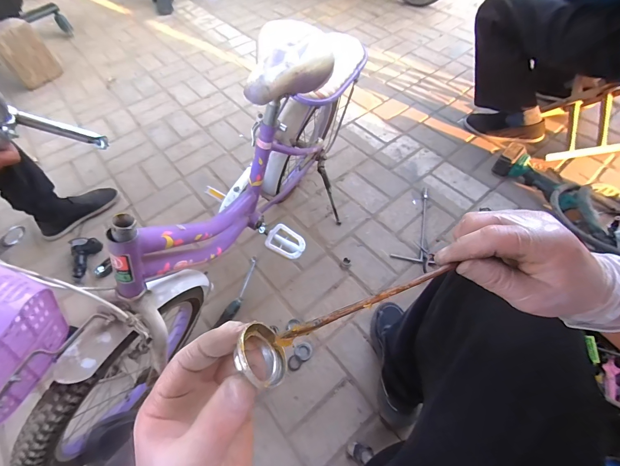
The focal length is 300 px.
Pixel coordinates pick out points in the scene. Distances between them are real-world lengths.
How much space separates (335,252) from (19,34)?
1.668 m

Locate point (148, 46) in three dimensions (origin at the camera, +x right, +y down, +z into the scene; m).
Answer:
(-0.871, -1.007, 1.634)

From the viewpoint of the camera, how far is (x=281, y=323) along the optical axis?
819 millimetres

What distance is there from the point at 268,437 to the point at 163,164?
0.982 metres

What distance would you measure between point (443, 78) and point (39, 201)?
1582 mm

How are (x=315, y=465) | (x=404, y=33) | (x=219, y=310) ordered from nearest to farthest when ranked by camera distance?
(x=315, y=465) < (x=219, y=310) < (x=404, y=33)

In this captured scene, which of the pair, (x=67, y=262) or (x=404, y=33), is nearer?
(x=67, y=262)

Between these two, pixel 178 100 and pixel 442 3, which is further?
pixel 442 3

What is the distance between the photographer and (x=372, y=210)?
99.7 centimetres

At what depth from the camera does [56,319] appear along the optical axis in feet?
1.367

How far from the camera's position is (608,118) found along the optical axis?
1.034 metres

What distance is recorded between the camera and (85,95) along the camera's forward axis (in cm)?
138.6

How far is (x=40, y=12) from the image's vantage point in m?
1.538

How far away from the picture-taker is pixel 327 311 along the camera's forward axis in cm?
82.2

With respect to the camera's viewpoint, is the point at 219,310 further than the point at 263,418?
Yes

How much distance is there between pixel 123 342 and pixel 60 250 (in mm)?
744

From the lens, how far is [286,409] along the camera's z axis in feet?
2.297

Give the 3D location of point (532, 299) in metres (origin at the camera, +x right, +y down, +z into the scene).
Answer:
(0.161, 0.048, 0.219)

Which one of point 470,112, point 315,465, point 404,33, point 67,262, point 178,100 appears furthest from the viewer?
point 404,33

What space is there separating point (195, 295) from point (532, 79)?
1.239 m

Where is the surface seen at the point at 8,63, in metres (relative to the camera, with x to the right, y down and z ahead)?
(-1.308, -0.734, 1.313)

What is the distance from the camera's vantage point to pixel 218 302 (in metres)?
0.860

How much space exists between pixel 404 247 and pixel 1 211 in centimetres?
138.1
